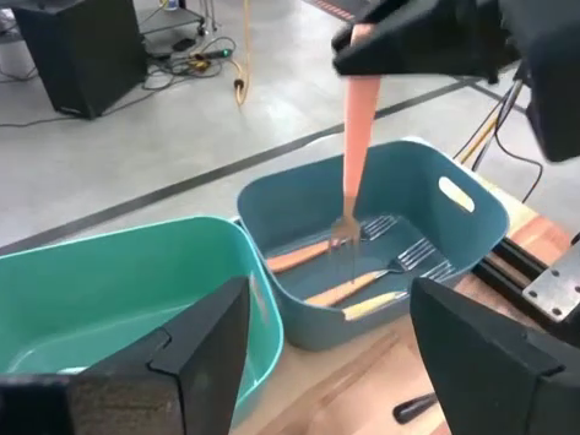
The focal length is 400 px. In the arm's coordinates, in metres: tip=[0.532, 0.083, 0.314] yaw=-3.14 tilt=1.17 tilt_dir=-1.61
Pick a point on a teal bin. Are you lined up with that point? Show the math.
Teal bin: pixel (42, 308)
Spot straight below the gripper: below the image
Gap right in the image ≈ -0.239 m
Gap up in the image ≈ 0.162 m
Image right, in the arm's axes = (cos(yaw), sin(yaw)) = (cos(-3.14), sin(-3.14)) = (-1.000, -0.002)
Image up, in the arm's axes = (-sin(yaw), cos(yaw)) = (0.002, -1.000)
Move = gap right * image right + gap up * image up = -0.239 * (-1.000, -0.002) + 0.162 * (0.002, -1.000) = (0.239, -0.162) m
New position = tip + move = (0.532, 0.083) + (0.239, -0.162) = (0.771, -0.079) m
Length of the move = sqrt(0.239^2 + (-0.162)^2) = 0.289 m
Lined up (within 0.02 m)? 0.289 >= 0.02, so no
